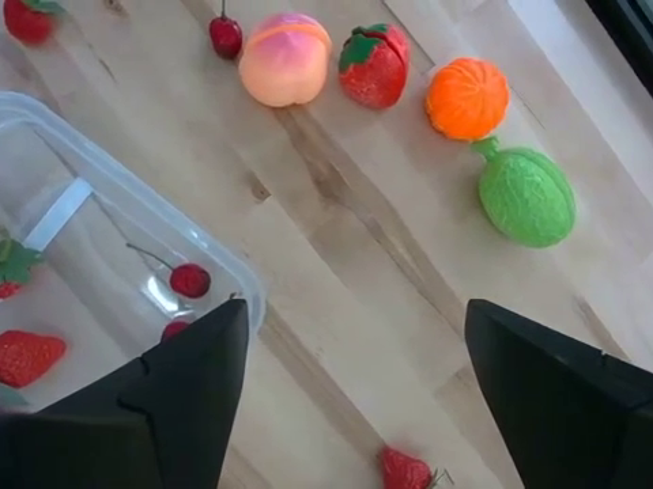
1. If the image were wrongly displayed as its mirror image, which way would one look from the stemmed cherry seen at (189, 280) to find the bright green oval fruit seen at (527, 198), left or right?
left
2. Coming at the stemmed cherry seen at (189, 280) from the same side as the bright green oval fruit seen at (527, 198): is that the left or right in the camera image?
right
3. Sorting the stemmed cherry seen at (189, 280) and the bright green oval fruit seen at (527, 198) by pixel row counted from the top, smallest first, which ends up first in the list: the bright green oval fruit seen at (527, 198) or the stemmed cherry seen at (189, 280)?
the bright green oval fruit
